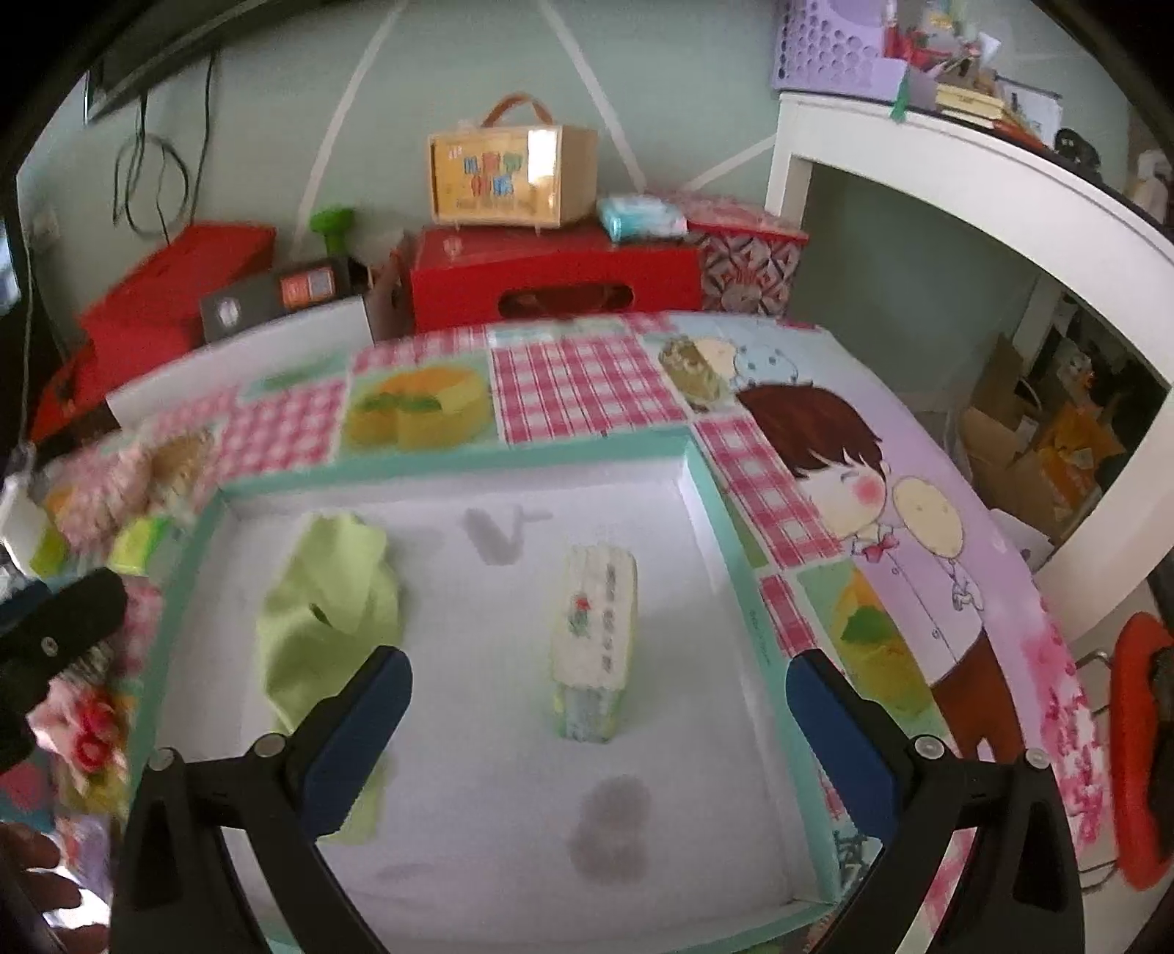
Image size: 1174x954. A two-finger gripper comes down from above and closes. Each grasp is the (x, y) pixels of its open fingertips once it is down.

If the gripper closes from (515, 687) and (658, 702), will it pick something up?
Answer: Yes

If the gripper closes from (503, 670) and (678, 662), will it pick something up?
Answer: Yes

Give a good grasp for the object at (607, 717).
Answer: [[525, 647], [659, 655]]

